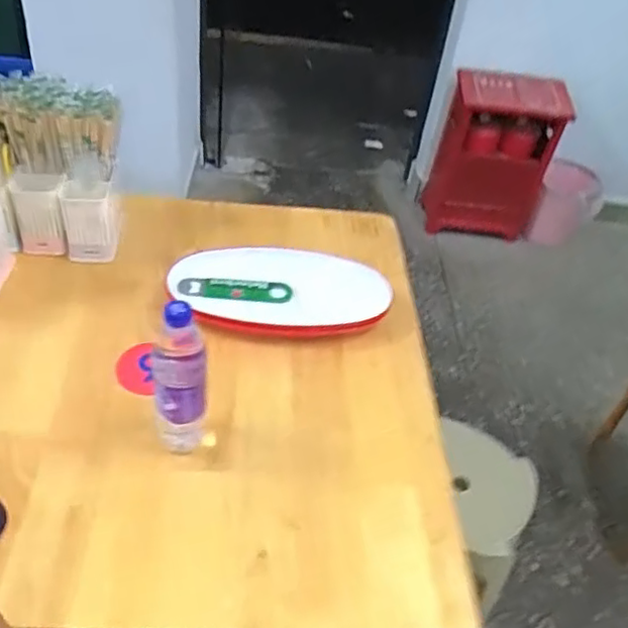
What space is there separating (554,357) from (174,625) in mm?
1659

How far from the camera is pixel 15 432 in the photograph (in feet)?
2.699

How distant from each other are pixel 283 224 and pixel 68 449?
59.2 centimetres

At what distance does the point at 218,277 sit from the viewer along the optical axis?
1.052 meters

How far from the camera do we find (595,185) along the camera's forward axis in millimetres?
2331

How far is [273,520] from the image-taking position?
80.1 centimetres

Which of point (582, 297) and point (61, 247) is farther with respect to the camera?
point (582, 297)

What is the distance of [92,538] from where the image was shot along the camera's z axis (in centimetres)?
75.2

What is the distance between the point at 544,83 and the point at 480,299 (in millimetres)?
746

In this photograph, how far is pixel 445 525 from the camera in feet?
2.687

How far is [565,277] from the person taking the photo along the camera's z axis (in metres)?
2.329

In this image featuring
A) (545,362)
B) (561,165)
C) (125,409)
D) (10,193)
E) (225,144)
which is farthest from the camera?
(225,144)

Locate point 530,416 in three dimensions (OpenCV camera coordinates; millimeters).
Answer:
(600, 283, 1906)

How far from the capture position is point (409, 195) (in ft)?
8.098

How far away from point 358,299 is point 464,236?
60.16 inches

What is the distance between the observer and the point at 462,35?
2.246 metres

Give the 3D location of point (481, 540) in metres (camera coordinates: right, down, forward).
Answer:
(0.280, 0.381, 1.157)

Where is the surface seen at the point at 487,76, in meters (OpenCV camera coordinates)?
(0.561, -0.777, 2.181)

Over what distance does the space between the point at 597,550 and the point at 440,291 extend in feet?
2.934

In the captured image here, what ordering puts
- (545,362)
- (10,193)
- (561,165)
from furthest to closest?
(561,165), (545,362), (10,193)

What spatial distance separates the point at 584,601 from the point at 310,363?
1013 mm

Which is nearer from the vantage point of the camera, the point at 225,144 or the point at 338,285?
the point at 338,285

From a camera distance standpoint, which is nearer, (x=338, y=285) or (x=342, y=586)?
(x=342, y=586)
